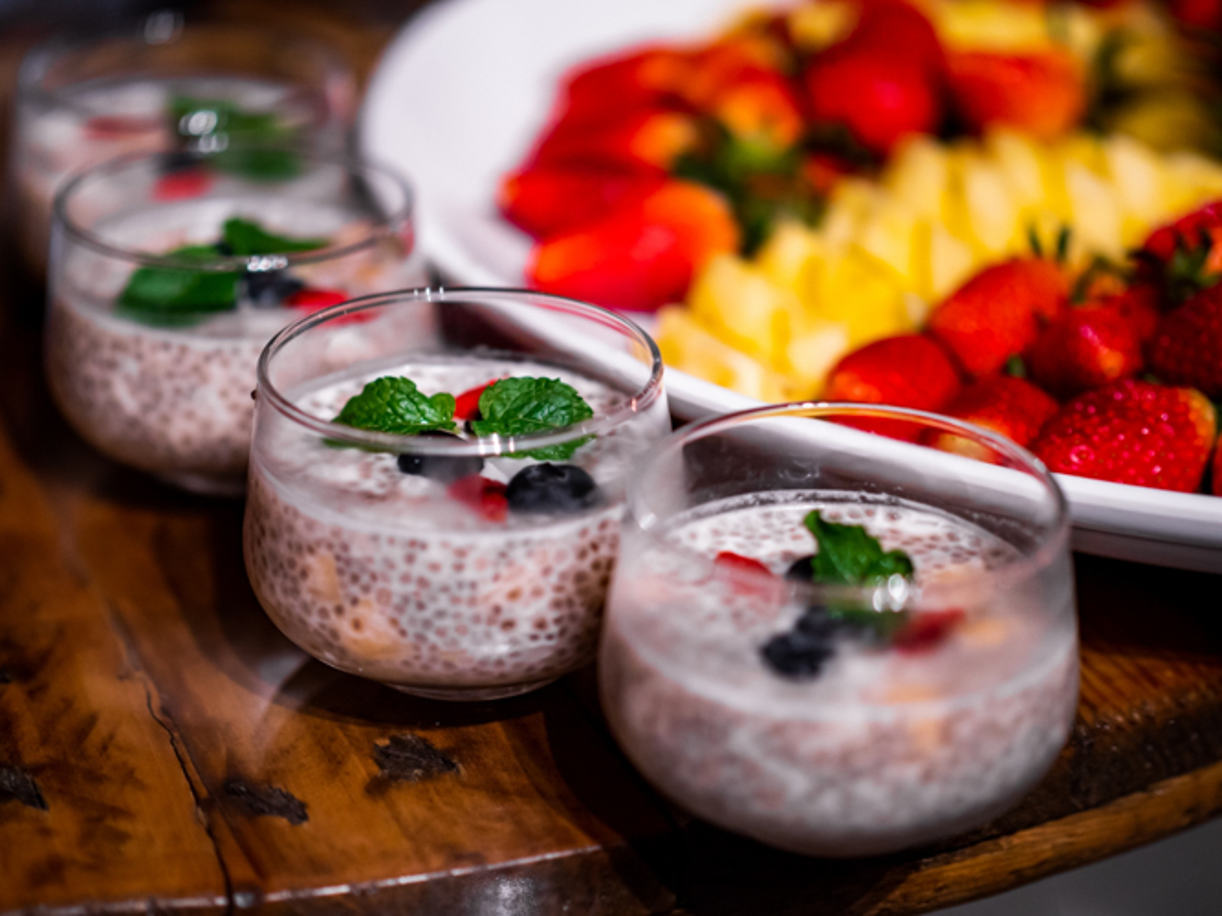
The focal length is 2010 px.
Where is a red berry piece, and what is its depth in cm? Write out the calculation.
Pixel: (927, 631)
Edge pixels: (894, 645), (962, 612)
Span in the image = sqrt((962 - 894)^2 + (645 - 612)^2) = 76 px
Actual span ≈ 1.2 cm
Distance from the camera = focal length * actual span / span in the image = 2010 * 1.2 / 76 = 31.7 cm
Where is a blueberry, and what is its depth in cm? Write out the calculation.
Pixel: (552, 490)
Edge pixels: (506, 491), (598, 488)
Span in the image = sqrt((598 - 506)^2 + (491 - 488)^2) = 92 px
Actual span ≈ 1.6 cm
Distance from the camera = focal length * actual span / span in the image = 2010 * 1.6 / 92 = 35.0 cm
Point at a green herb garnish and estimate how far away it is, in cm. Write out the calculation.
Pixel: (237, 138)
Edge pixels: (171, 105), (299, 167)
Span in the image = sqrt((299 - 171)^2 + (167 - 105)^2) = 142 px
Actual span ≈ 3.9 cm
Distance from the camera = focal length * actual span / span in the image = 2010 * 3.9 / 142 = 55.2 cm
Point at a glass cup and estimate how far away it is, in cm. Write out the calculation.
Pixel: (834, 645)
Edge pixels: (611, 609), (1076, 645)
Span in the image = sqrt((1076 - 611)^2 + (645 - 609)^2) = 466 px
Actual span ≈ 7.7 cm
Distance from the camera = focal length * actual span / span in the image = 2010 * 7.7 / 466 = 33.2 cm
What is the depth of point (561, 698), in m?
0.40
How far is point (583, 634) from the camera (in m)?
0.37
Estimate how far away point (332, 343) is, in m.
0.39
